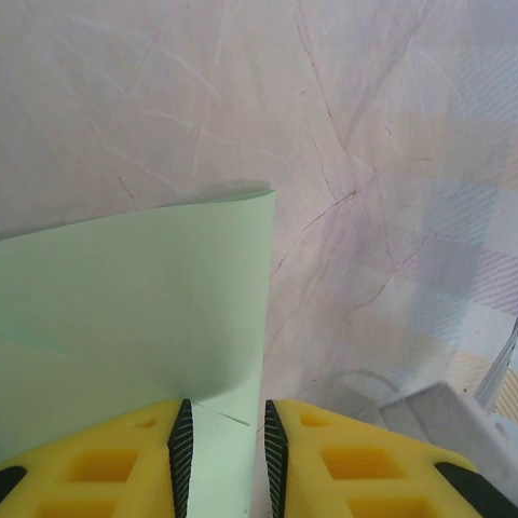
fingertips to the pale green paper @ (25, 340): 1.9 inches
